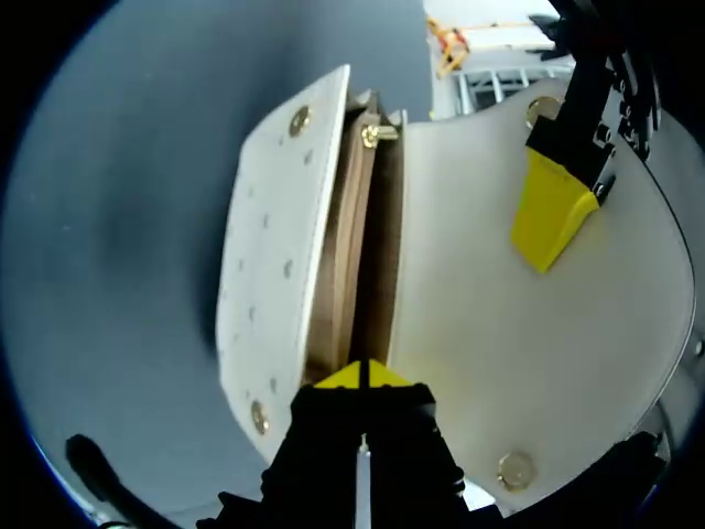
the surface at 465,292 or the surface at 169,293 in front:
surface at 465,292
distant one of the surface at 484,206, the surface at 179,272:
surface at 179,272
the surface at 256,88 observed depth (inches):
6
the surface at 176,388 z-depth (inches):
5
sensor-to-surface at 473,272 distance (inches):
4
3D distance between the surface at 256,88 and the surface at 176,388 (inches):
11
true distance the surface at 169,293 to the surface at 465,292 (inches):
8
